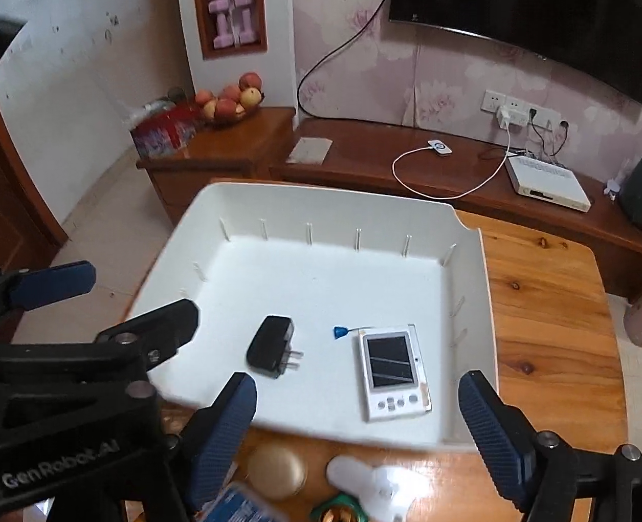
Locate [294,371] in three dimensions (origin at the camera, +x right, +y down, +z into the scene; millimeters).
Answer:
(-27, 107, 295)

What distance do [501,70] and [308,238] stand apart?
42.05 inches

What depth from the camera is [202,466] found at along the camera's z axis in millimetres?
62

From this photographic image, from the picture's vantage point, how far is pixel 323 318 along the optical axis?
0.334 meters

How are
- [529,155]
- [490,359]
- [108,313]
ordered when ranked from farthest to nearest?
[108,313] → [529,155] → [490,359]

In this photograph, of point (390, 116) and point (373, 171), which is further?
point (390, 116)

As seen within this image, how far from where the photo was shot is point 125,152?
6.177 feet

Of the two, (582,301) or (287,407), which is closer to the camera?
(287,407)

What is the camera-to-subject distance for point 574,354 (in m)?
0.278

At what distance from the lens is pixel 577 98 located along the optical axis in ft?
2.646

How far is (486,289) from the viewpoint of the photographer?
24.6 centimetres

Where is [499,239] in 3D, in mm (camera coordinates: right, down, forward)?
(250, -35, 397)

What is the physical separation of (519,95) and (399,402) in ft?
4.025

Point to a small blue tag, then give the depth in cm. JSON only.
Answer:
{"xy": [341, 332], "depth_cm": 31.7}

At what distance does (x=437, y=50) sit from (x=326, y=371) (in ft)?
3.745

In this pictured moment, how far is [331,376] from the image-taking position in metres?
0.291

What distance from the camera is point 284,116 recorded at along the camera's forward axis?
1.067 m

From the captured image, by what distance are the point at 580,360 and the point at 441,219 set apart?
247 mm
